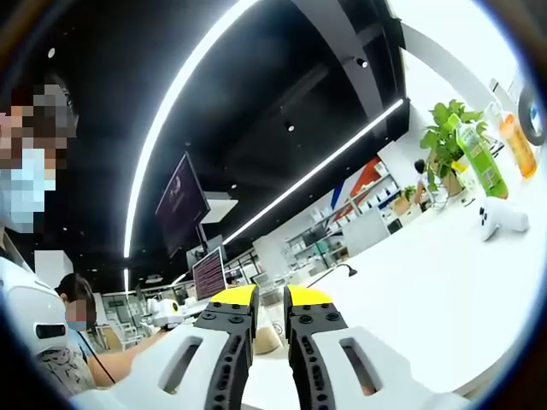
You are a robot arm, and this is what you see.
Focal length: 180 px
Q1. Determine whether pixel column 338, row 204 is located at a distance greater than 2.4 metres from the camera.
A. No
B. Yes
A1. B

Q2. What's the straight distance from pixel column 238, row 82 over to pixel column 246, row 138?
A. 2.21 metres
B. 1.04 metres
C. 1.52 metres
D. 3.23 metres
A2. B

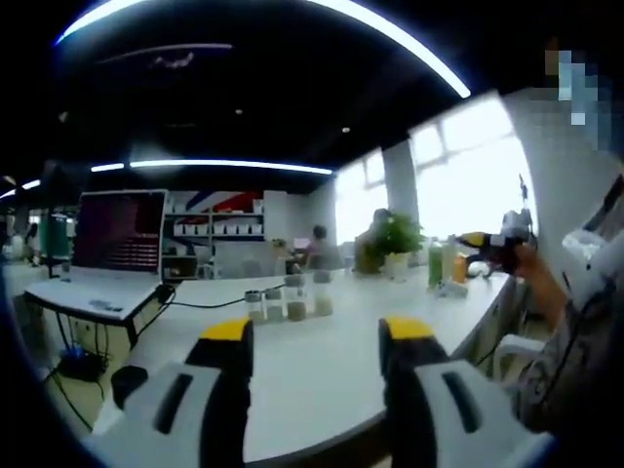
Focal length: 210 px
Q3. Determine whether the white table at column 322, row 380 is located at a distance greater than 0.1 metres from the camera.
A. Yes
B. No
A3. A

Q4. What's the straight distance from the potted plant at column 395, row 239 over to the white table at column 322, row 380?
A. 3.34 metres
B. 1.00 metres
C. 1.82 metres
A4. B

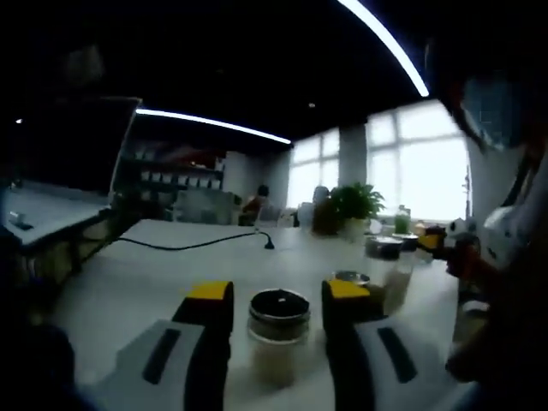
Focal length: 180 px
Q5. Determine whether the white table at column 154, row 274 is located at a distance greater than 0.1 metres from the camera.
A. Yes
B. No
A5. A

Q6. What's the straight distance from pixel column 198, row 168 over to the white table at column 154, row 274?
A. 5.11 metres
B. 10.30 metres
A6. A

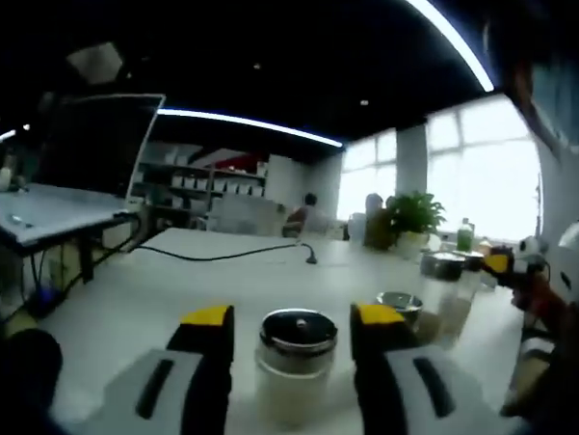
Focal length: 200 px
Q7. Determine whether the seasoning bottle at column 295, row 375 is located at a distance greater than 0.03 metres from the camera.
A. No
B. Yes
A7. B

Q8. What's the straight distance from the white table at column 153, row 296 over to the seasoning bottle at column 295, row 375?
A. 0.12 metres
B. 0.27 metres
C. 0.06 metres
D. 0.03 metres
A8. B

